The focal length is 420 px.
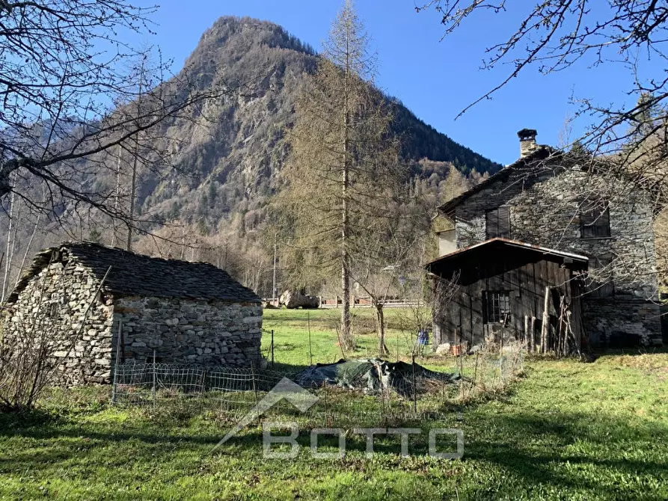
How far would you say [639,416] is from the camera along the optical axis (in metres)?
6.61

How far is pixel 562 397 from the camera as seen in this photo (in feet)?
26.9

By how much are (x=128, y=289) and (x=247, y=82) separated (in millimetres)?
7099

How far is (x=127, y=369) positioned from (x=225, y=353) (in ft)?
9.85

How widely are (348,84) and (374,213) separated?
6.40m

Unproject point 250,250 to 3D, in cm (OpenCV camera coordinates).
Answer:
(-1095, -5, 5509)

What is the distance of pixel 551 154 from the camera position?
12.8 ft

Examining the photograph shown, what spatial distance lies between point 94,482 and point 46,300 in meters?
8.22

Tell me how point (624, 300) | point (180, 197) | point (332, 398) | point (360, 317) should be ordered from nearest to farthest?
point (332, 398) < point (624, 300) < point (360, 317) < point (180, 197)

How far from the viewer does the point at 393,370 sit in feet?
30.2

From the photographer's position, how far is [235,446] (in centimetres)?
535

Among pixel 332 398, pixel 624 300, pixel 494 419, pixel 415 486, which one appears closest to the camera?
pixel 415 486

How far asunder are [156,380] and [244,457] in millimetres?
5384

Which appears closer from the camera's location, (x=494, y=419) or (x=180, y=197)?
(x=494, y=419)

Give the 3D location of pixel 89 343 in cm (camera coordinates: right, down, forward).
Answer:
(-584, 222, 1007)

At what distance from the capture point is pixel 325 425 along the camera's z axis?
242 inches

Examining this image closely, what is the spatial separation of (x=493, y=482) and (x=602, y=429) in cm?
276

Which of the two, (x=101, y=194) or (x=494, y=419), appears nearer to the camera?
(x=101, y=194)

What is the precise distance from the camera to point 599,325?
16.6 meters

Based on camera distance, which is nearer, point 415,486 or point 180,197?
point 415,486

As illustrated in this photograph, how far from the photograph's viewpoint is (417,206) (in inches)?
813

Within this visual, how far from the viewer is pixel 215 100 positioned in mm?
5188

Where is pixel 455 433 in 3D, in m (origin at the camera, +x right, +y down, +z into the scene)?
(1.67, 2.50, 5.77)
